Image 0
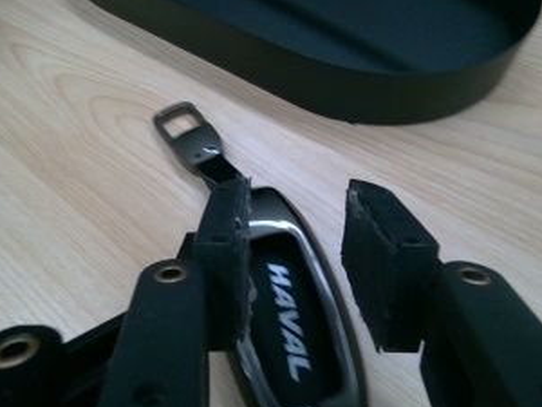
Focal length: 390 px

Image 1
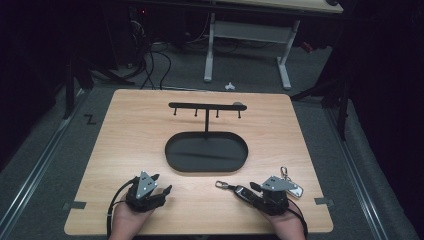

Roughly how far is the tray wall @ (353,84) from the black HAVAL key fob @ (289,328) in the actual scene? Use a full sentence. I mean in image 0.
The direct distance between the tray wall @ (353,84) and the black HAVAL key fob @ (289,328) works out to 10.3 centimetres.
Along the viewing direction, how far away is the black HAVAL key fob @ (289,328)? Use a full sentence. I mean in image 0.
Seen from the camera, the black HAVAL key fob @ (289,328) lies at a depth of 12.3 centimetres.
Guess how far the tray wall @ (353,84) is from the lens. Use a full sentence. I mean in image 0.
The camera sees the tray wall @ (353,84) at a depth of 16.5 centimetres.
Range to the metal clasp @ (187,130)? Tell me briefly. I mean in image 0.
The metal clasp @ (187,130) is at a depth of 17.8 centimetres.
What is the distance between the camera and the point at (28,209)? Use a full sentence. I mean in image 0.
The point at (28,209) has a depth from the camera of 16.1 centimetres.
